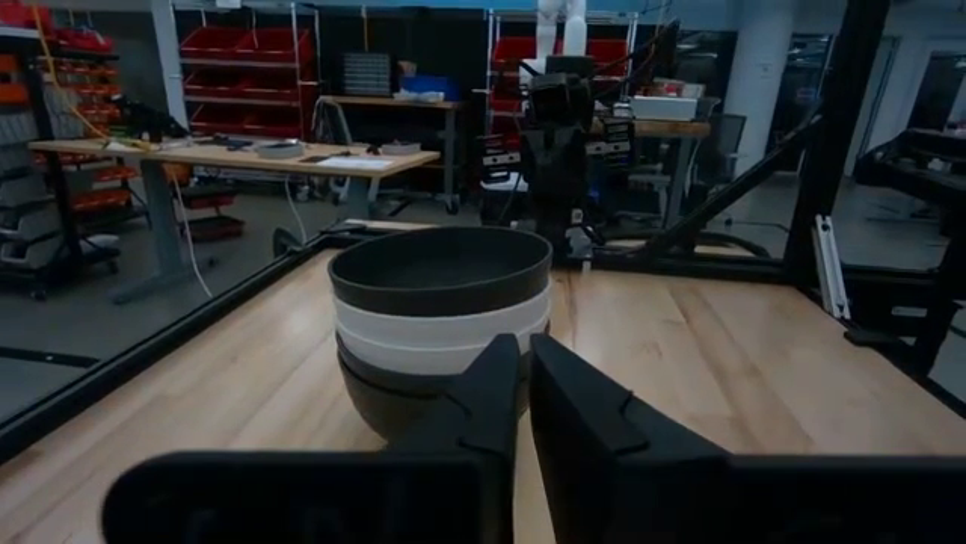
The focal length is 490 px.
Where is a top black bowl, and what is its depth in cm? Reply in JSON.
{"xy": [447, 271], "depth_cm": 39.8}
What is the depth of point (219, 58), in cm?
445.0
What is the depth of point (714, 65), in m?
4.419
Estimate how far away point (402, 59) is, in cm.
432.3
